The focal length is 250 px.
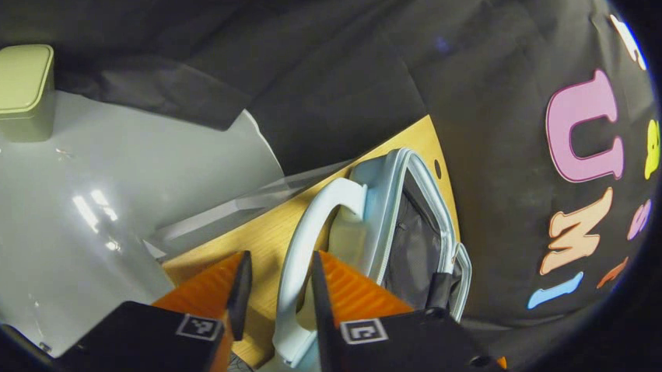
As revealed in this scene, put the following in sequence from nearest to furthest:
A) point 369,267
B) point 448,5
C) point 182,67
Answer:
point 369,267, point 448,5, point 182,67

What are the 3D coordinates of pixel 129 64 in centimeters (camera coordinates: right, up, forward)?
(-52.1, 35.2, 41.6)

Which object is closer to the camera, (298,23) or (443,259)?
(443,259)

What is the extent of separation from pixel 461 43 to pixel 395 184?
0.63 m

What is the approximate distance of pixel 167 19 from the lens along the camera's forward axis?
0.31 metres

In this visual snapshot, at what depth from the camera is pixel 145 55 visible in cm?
40.9

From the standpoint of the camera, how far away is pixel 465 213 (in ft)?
2.41

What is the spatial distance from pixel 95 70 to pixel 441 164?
1.02m

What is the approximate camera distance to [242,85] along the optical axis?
706 millimetres

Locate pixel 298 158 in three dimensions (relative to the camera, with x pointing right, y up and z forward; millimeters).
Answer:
(-137, 133, 1034)

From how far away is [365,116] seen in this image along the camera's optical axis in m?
0.78

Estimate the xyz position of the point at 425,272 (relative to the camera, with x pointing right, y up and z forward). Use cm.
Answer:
(11.9, -12.3, 27.8)

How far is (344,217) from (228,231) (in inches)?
3.12

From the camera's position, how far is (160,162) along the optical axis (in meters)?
0.65

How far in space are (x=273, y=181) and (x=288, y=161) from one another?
0.12 m

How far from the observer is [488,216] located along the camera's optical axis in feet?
2.24

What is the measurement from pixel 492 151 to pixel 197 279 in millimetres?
752

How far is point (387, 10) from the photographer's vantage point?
0.50 meters

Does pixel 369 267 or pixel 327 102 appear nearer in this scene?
pixel 369 267

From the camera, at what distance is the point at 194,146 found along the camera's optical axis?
762 millimetres

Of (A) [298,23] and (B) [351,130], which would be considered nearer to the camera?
(A) [298,23]

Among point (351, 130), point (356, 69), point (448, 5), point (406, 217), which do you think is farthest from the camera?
point (351, 130)

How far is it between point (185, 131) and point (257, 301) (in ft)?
2.66
